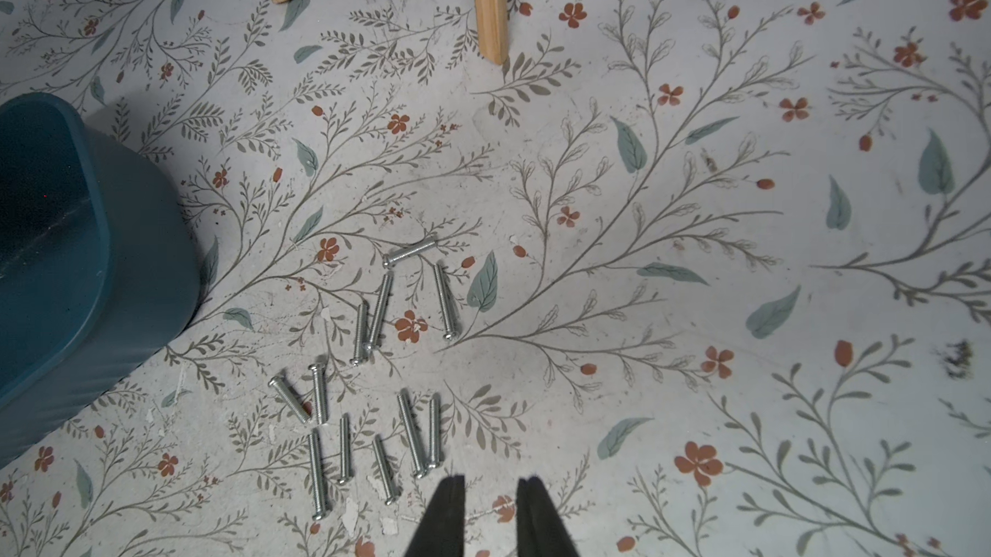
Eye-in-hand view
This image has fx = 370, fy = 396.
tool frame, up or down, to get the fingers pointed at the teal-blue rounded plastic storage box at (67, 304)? down
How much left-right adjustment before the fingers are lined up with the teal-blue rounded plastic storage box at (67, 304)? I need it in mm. left 321
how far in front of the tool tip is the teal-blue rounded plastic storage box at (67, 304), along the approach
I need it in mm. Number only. 176
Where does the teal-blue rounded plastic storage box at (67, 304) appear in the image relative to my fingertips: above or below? above
